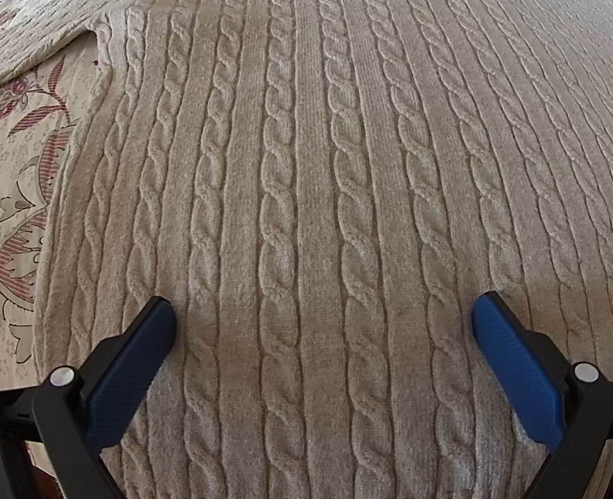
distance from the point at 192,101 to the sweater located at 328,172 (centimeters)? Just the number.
7.2
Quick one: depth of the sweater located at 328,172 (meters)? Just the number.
0.127
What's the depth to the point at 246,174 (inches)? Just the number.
5.0
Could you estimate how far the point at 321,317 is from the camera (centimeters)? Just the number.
11.1
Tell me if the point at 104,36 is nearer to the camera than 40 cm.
Yes
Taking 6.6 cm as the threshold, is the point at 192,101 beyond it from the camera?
Yes
